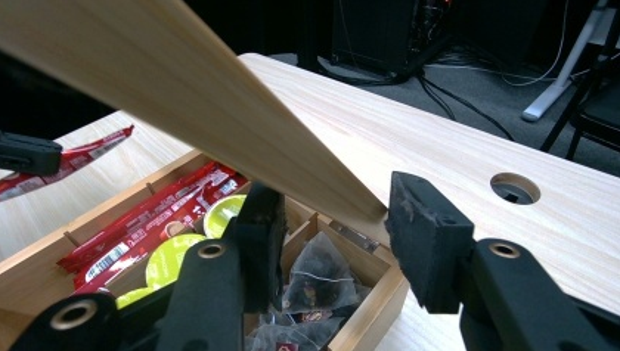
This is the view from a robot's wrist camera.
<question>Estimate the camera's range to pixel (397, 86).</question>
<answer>Its depth is about 178.7 centimeters.</answer>
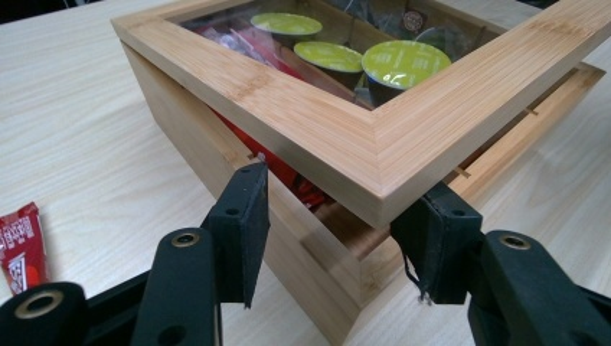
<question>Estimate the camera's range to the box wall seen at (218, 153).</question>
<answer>Its depth is about 15.0 centimeters.</answer>
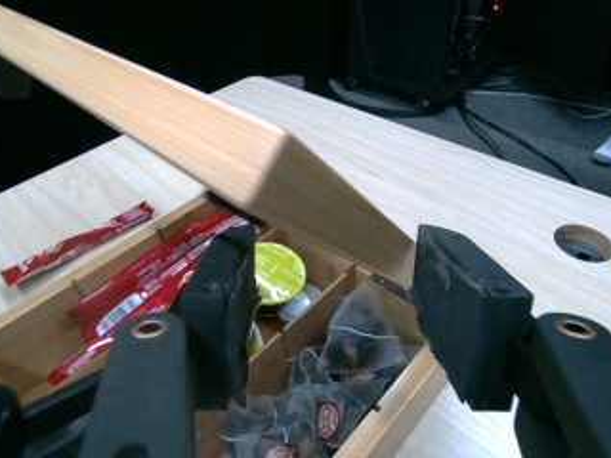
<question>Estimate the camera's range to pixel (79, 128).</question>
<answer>Its depth is about 113.7 centimeters.</answer>
